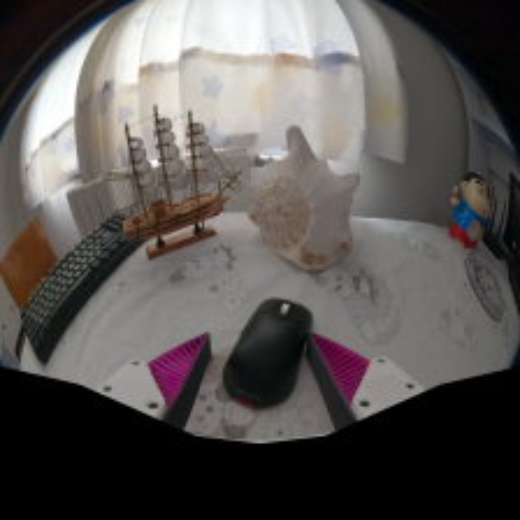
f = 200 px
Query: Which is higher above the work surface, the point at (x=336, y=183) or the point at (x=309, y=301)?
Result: the point at (x=336, y=183)
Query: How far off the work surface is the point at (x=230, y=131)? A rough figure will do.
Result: ~16 cm
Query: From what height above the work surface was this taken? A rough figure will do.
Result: ~20 cm
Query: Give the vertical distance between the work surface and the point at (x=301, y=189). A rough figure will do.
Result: ~10 cm
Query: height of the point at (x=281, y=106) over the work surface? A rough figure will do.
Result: ~24 cm
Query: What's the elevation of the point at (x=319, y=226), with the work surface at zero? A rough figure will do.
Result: ~6 cm
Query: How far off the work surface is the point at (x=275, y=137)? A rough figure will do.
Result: ~15 cm
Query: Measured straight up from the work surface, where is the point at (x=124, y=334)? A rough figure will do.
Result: ~0 cm
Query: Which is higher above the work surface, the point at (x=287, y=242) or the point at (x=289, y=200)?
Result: the point at (x=289, y=200)
